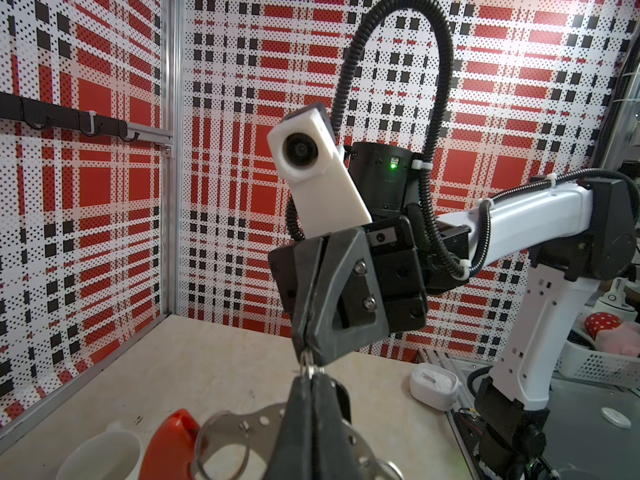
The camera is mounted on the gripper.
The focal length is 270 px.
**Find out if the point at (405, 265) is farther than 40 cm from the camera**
no

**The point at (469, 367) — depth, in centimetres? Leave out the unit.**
72.9

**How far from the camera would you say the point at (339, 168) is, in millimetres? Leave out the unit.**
170

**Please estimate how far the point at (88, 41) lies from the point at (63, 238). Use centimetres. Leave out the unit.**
32.7

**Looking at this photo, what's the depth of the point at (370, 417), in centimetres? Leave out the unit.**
53.1

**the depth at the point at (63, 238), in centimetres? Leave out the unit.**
47.6

